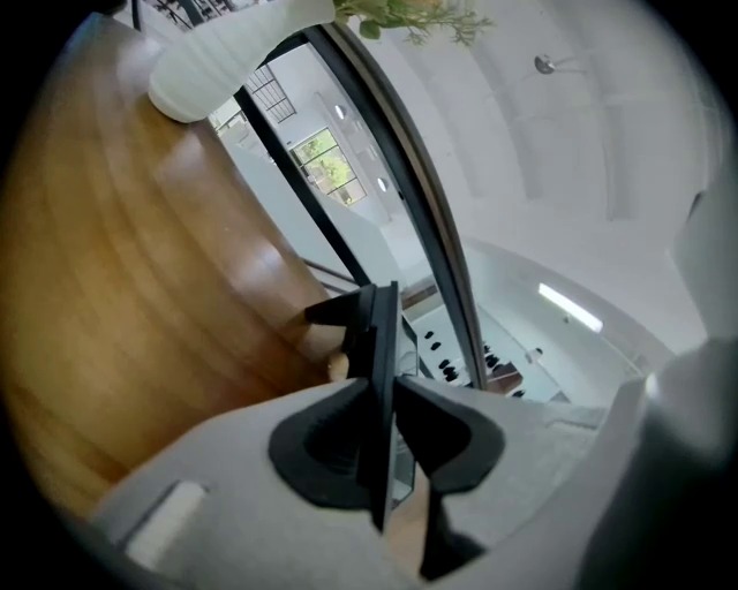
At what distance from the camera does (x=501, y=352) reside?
10.526 ft

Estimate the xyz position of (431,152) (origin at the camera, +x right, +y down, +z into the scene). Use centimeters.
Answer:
(148.8, -372.8, 371.2)

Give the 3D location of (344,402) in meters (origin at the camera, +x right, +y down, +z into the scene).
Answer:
(-0.015, 0.054, 0.078)

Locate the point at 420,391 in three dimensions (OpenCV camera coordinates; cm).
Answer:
(2.3, 4.9, 7.9)

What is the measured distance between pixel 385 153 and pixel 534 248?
2.422 m

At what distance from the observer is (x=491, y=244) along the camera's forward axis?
7.292 ft

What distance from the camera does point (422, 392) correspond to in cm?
7.8

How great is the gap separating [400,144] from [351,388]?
41.2cm

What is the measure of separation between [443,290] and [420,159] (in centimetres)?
36.3

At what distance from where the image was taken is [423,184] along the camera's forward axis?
1.087ft

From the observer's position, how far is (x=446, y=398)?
69 millimetres

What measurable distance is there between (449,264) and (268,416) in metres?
0.476

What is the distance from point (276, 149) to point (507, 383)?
5.949ft

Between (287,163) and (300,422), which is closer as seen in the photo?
(300,422)

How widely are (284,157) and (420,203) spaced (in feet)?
0.972

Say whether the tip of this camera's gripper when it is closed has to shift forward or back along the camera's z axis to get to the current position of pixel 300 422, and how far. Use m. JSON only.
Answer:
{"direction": "back", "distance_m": 0.051}

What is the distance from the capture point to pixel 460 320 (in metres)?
0.582

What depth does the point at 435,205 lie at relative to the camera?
1.166 ft

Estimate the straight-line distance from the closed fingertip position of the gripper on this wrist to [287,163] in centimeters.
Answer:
38.6

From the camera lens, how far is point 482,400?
62mm

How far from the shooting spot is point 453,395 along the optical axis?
0.231ft
